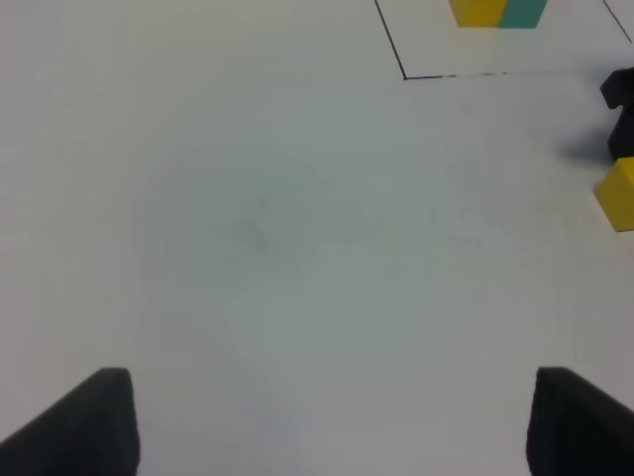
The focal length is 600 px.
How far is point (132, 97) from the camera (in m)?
0.466
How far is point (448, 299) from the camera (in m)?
0.396
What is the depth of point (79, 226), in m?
0.397
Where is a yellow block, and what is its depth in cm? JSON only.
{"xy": [615, 192], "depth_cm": 43.6}
